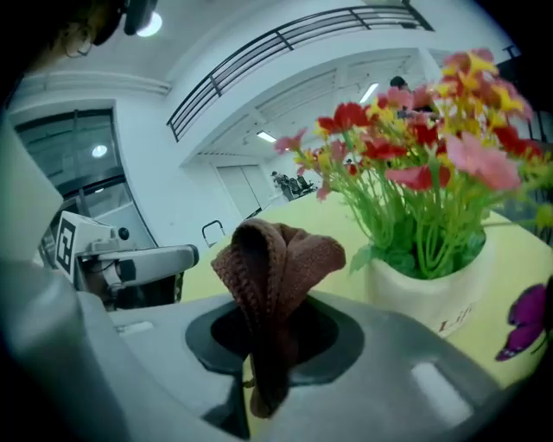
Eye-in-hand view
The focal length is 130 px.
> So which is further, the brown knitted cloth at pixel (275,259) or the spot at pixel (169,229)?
It would be the spot at pixel (169,229).
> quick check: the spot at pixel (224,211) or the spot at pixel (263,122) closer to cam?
The spot at pixel (263,122), it seems.
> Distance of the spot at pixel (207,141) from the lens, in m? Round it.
The spot at pixel (207,141) sits about 2.3 m away.
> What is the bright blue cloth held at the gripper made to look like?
The cloth at the gripper is not blue; it is brown with a textured weave.
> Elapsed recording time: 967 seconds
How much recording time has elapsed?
967 seconds
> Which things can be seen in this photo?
In view are a gripper, a textured cloth, a potted bunch of flowers, a butterfly decoration, a robotic arm-like device, a table and an upper-level railing.
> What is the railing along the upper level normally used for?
It is normally used to keep people from falling over the edge.
